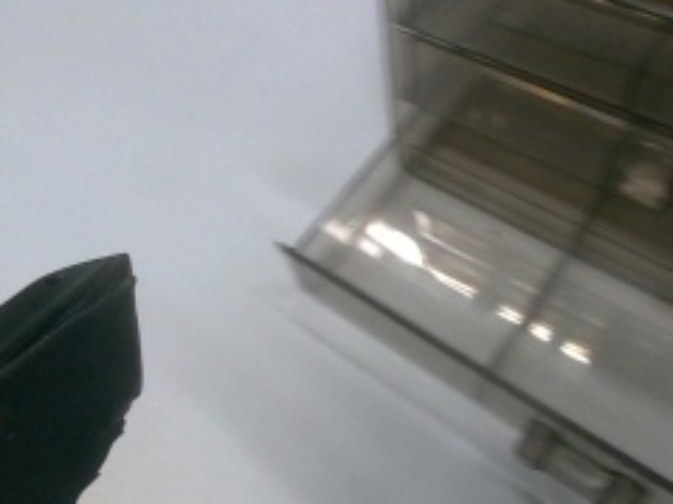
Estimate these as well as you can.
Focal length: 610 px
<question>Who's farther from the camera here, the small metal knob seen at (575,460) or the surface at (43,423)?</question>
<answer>The small metal knob seen at (575,460).</answer>
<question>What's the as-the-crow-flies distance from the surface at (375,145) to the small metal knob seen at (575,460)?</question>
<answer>About 15.1 cm.</answer>
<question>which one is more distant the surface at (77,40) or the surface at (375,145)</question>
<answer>The surface at (77,40).</answer>
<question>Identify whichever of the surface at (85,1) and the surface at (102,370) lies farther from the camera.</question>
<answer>The surface at (85,1).</answer>
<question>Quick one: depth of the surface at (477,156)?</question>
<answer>About 24.4 cm.</answer>
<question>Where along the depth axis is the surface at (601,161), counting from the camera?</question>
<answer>About 18.1 cm.</answer>
